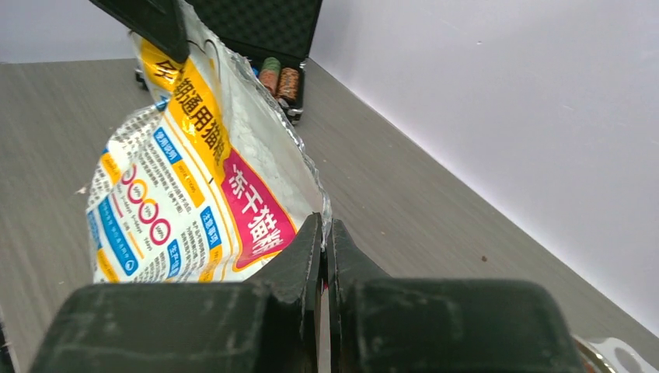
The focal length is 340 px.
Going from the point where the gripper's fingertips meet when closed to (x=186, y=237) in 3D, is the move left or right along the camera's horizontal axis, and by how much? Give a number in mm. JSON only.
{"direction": "left", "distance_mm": 90}

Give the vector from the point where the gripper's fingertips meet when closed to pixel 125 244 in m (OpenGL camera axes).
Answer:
(-0.139, -0.022, -0.081)

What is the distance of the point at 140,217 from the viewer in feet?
0.761

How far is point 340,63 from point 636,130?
62.7 centimetres

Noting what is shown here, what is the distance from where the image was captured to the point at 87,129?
1.613 ft

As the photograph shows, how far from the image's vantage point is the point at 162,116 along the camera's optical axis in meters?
0.257

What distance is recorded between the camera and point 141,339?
1.21 inches

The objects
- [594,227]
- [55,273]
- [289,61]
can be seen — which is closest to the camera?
[55,273]

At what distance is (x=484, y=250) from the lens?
0.569 m

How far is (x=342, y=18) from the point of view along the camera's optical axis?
84.0 cm

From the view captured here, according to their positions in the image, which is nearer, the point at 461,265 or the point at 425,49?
the point at 461,265

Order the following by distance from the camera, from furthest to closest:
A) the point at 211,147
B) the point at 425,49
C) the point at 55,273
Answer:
1. the point at 425,49
2. the point at 55,273
3. the point at 211,147

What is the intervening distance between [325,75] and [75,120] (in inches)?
21.94

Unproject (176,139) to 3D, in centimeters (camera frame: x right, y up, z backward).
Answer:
(-11.2, 3.5, -24.1)

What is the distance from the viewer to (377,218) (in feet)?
1.788

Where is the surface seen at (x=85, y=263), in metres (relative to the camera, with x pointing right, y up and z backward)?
(-0.264, -0.081, -0.356)

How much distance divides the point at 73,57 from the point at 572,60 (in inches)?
35.82

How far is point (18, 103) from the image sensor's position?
1.593 ft

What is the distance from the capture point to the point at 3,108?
471mm

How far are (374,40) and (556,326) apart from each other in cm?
84.8

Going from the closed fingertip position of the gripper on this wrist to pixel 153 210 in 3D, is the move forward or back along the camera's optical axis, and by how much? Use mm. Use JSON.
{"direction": "forward", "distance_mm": 80}

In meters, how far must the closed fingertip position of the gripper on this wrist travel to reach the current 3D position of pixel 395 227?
0.411

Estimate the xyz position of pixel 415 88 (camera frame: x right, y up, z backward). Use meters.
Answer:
(0.188, 0.223, -0.752)

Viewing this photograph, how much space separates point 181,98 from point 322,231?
188mm

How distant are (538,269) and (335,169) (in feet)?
1.288

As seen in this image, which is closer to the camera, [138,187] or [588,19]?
[138,187]

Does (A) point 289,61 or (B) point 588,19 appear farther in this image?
(A) point 289,61
